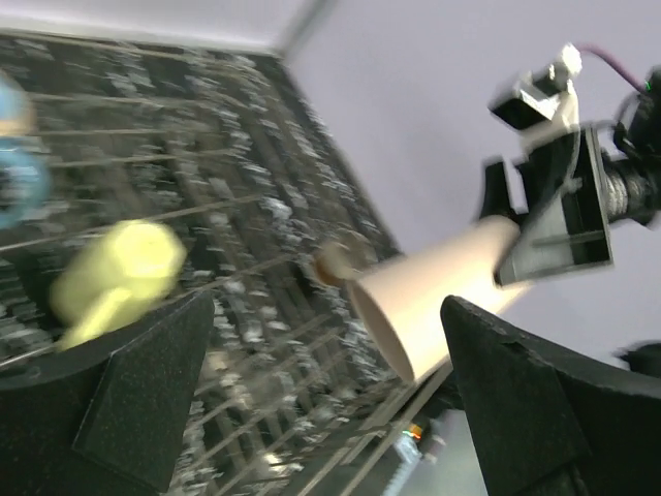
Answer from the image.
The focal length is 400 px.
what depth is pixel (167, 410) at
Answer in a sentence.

Pixel (167, 410) is at a depth of 10.9 centimetres.

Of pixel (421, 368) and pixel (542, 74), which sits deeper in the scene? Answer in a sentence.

Measured from the camera, the farther of pixel (421, 368) and pixel (542, 74) is pixel (542, 74).

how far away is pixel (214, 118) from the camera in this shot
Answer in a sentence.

The z-distance from the camera to pixel (214, 118) is 70.8 centimetres.

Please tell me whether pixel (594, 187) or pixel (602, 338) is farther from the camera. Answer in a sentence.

Comparing pixel (594, 187) with pixel (602, 338), the object at greater depth is pixel (602, 338).

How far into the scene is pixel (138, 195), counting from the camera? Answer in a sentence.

Pixel (138, 195) lies at roughly 55.0 centimetres from the camera.

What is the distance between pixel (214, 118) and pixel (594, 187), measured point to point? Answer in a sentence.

From pixel (214, 118) to pixel (594, 187) it is 61.1 centimetres.

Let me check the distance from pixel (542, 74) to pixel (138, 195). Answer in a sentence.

Measured point to point, pixel (542, 74) and pixel (138, 195) are 49.6 centimetres apart.

